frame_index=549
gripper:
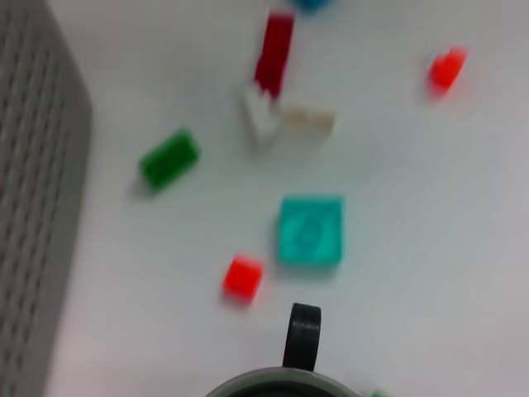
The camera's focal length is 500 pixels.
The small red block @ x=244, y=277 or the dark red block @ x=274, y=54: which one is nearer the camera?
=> The small red block.
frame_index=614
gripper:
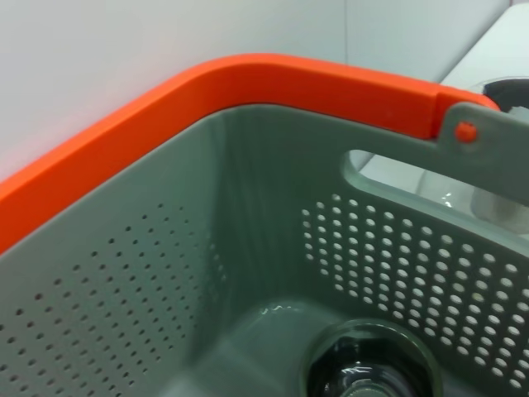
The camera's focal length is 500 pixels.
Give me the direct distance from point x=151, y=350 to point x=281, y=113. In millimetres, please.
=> 162 millimetres.
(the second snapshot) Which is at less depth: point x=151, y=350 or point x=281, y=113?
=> Point x=281, y=113.
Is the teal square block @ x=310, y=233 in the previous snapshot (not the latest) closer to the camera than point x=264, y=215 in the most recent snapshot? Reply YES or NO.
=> YES.
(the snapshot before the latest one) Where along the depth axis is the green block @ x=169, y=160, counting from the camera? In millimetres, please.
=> 288 millimetres.
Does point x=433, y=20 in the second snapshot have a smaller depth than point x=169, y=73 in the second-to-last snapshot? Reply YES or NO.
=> NO.
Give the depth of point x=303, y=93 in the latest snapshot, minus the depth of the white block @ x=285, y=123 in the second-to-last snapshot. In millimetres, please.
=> -54 millimetres.
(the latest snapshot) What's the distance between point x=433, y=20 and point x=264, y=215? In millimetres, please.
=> 282 millimetres.
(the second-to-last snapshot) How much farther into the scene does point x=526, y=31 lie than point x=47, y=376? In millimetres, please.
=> 53 millimetres.
